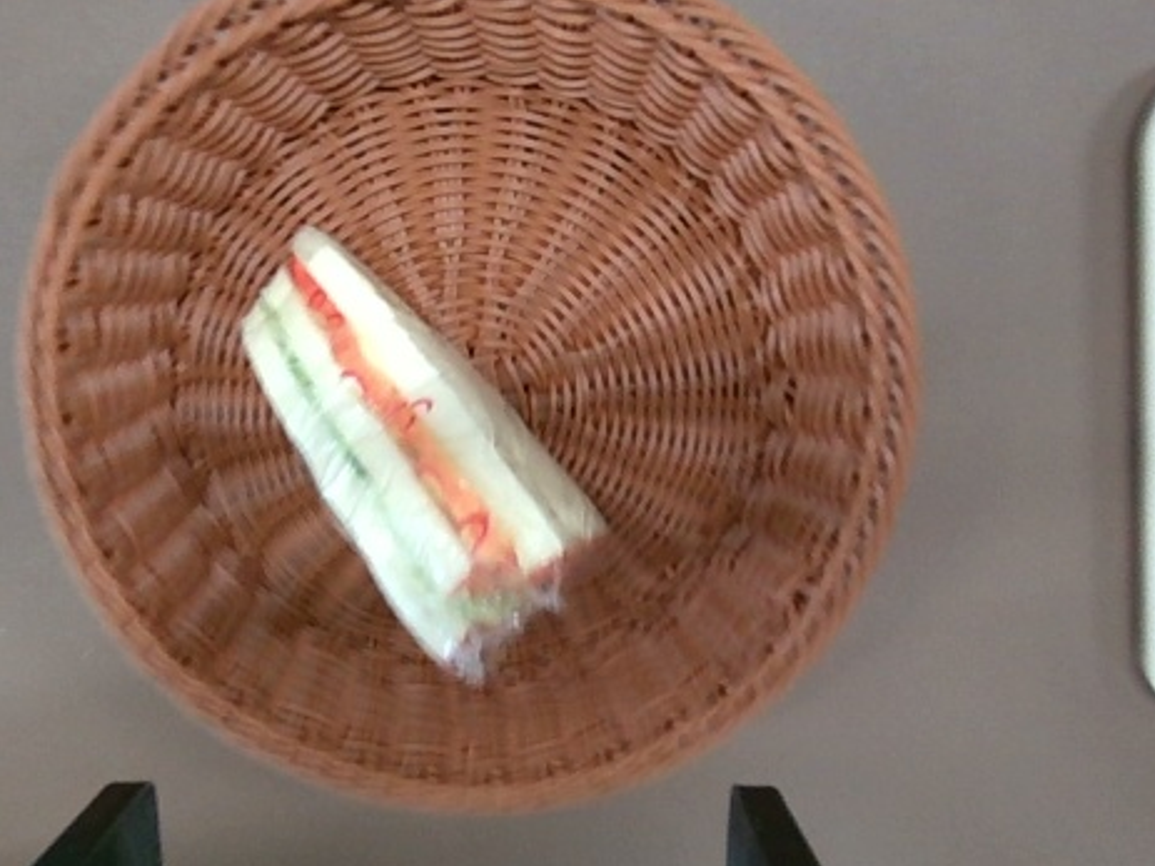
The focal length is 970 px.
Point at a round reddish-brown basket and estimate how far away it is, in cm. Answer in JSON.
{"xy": [717, 178], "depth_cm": 33.0}
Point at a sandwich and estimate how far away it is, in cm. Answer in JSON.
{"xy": [415, 452], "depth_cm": 27.5}
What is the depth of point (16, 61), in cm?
33.7
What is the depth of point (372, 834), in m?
0.424
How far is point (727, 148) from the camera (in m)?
0.317
